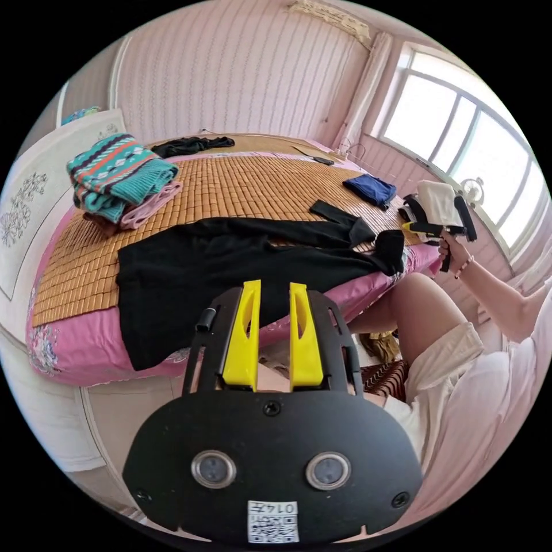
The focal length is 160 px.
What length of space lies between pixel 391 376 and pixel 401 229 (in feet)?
2.639

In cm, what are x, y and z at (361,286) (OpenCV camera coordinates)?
(26.6, 1.6, 47.8)

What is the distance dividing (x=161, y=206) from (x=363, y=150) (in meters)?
2.800

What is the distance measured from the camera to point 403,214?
0.847 meters

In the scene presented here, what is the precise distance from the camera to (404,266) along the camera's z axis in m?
0.580

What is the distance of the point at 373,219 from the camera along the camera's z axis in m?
0.706

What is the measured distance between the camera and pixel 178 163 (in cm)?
74.9

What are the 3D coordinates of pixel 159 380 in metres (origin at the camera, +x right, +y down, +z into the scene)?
(-0.639, 0.531, 0.629)

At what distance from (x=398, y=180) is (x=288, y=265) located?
2.278 m

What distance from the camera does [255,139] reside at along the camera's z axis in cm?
137.1

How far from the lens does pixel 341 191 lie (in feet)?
2.714

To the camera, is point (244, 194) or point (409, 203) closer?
point (244, 194)

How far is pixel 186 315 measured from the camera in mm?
301

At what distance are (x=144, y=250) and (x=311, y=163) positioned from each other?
1282mm

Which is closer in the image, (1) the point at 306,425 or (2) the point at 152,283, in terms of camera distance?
(1) the point at 306,425

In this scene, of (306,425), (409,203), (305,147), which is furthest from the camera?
(305,147)

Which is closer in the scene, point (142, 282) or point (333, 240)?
point (142, 282)

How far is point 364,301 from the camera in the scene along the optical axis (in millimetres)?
544

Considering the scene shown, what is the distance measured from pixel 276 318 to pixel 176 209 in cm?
52.2

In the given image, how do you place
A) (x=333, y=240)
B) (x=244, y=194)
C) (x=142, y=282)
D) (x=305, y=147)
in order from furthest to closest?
(x=305, y=147) → (x=244, y=194) → (x=333, y=240) → (x=142, y=282)

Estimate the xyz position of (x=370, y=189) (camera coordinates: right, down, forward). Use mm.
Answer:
(584, -581, 828)

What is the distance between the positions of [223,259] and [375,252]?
53.0 cm

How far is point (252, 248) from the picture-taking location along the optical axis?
42.1 centimetres
